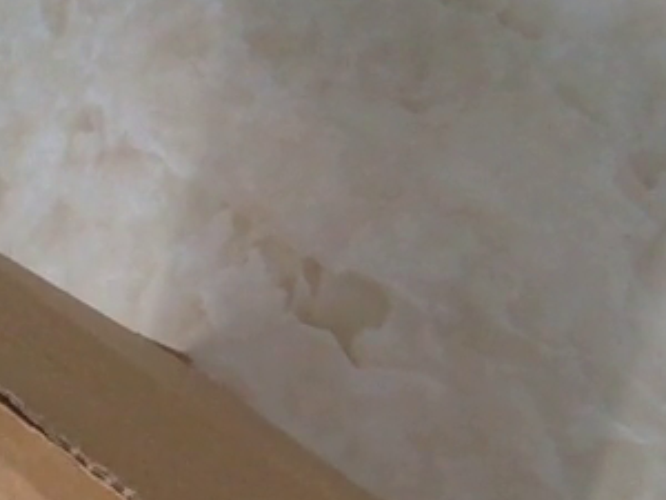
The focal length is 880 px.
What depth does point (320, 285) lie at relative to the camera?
12.27 inches

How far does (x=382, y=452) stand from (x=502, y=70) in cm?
14.0

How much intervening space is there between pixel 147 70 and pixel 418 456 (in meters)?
0.20

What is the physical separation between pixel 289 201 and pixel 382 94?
5.2 cm

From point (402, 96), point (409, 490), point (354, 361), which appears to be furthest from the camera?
point (402, 96)

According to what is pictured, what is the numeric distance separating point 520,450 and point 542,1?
0.16 m

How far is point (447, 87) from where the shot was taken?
0.32 metres

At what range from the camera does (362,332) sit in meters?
0.30

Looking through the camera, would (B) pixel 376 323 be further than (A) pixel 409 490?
Yes

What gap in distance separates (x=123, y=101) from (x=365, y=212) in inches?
4.98

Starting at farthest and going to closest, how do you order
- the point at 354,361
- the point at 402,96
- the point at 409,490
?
1. the point at 402,96
2. the point at 354,361
3. the point at 409,490

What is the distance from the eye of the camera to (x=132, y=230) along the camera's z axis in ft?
1.15

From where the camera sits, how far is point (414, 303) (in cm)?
29.7

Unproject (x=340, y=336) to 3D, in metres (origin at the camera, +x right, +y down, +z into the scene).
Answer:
(0.002, 0.030, 0.302)

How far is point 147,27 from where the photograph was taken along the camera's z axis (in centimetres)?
38.4

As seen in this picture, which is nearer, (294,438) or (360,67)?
(294,438)

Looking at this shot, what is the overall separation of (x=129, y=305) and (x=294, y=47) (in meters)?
0.12

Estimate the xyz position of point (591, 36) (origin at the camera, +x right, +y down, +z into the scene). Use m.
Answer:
(0.088, -0.072, 0.307)

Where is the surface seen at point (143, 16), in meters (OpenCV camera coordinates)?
(-0.082, -0.100, 0.387)

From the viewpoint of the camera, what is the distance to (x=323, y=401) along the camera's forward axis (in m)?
0.30

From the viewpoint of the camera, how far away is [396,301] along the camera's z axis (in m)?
0.30

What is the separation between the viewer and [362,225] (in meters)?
0.31

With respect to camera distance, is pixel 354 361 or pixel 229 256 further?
pixel 229 256
